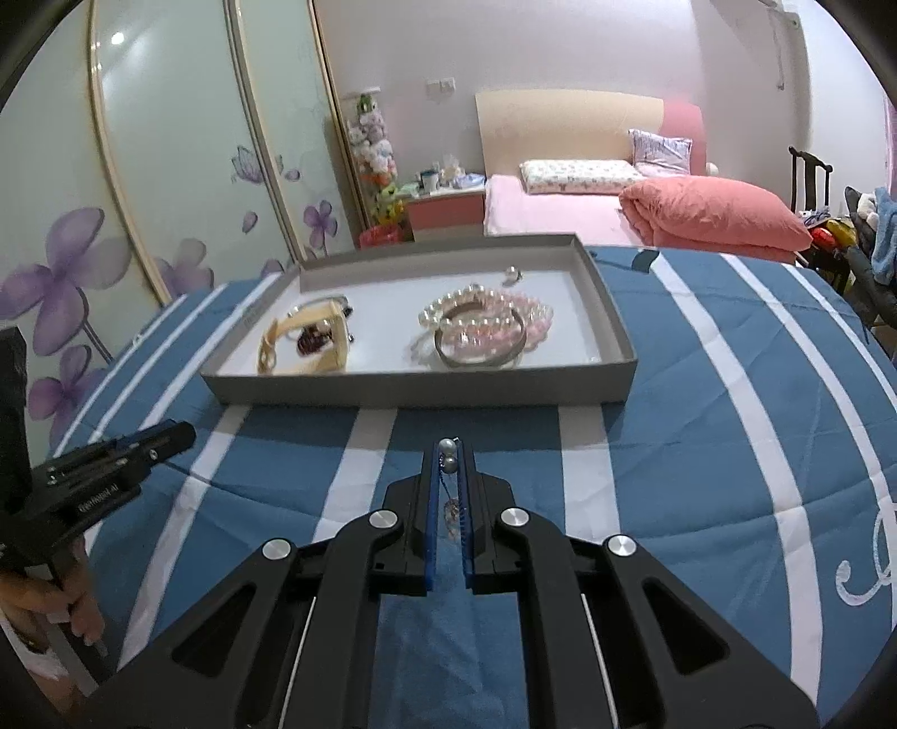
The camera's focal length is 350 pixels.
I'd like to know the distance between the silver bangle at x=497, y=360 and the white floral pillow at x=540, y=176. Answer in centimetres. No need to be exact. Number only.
164

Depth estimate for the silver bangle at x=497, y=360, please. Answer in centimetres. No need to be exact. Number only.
23

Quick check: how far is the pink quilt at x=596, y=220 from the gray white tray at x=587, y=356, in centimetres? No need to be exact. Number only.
124

